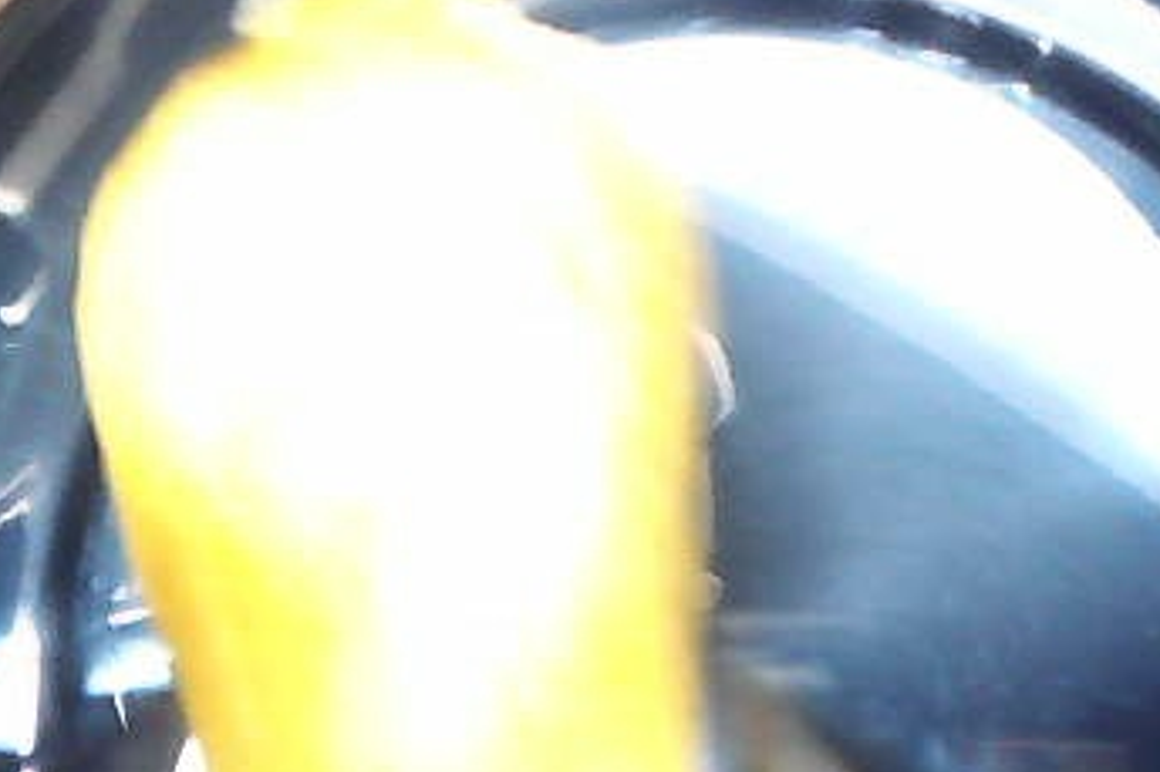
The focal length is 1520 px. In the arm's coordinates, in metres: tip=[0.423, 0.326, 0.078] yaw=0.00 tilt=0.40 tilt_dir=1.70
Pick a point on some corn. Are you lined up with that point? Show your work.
Corn: at (402, 554)
Spot straight below the gripper: (490, 703)
Error right in the image ≈ -0.005 m
Error up in the image ≈ 0.015 m
Image right, in the arm's axes = (cos(yaw), sin(yaw)) = (cos(0.00), sin(0.00)) = (1.000, 0.000)
Image up, in the arm's axes = (-sin(yaw), cos(yaw)) = (0.000, 1.000)
Move = error right × image right + error up × image up = -0.005 × (1.000, 0.000) + 0.015 × (0.000, 1.000) = (-0.005, 0.015) m
New position = tip + move = (0.423, 0.326) + (-0.005, 0.015) = (0.418, 0.341) m
Length of the move = √((-0.005)² + 0.015²) = 0.016 m
Lined up (within 0.02 m)? 0.016 < 0.02, so yes
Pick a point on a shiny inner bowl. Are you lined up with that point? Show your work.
Shiny inner bowl: at (1074, 453)
Spot straight below the gripper: (490, 703)
Error right in the image ≈ 0.058 m
Error up in the image ≈ 0.022 m
Image right, in the arm's axes = (cos(yaw), sin(yaw)) = (cos(0.00), sin(0.00)) = (1.000, 0.000)
Image up, in the arm's axes = (-sin(yaw), cos(yaw)) = (0.000, 1.000)
Move = error right × image right + error up × image up = 0.058 × (1.000, 0.000) + 0.022 × (0.000, 1.000) = (0.058, 0.022) m
New position = tip + move = (0.423, 0.326) + (0.058, 0.022) = (0.481, 0.348) m
Length of the move = √(0.058² + 0.022²) = 0.062 m
Lined up (within 0.02 m)? 0.062 ≥ 0.02, so no
